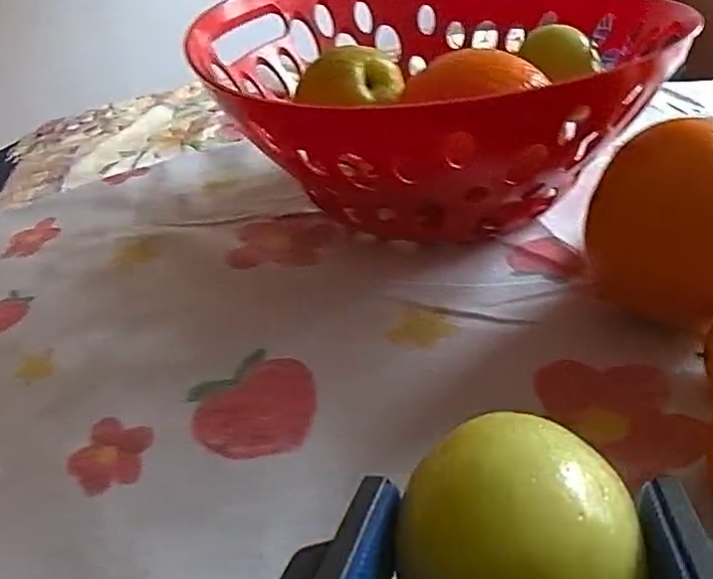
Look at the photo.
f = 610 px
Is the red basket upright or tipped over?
Upright
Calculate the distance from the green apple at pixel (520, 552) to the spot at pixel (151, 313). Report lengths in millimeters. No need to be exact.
222 millimetres
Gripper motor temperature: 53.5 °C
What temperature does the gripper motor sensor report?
The gripper motor sensor reports 53.5 °C.
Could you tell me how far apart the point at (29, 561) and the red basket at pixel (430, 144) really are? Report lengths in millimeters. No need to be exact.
199 millimetres
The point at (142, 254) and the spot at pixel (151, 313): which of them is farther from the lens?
the point at (142, 254)
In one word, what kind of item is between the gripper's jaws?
Fruit
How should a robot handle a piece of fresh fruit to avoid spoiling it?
Grip it gently but firmly, and set it down softly so it doesn't bruise.
